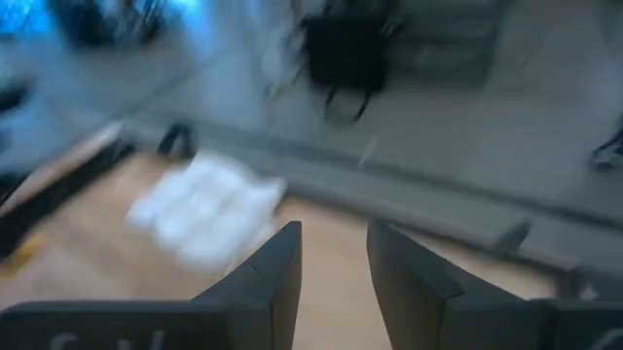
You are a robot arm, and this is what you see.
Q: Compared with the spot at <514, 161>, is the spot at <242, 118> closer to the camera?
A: No
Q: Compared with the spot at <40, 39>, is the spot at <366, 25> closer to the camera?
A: Yes
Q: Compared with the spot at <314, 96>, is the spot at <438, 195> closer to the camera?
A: Yes
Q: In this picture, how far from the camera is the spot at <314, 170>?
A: 1.94 m
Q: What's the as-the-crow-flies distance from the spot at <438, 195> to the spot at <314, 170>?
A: 0.72 m
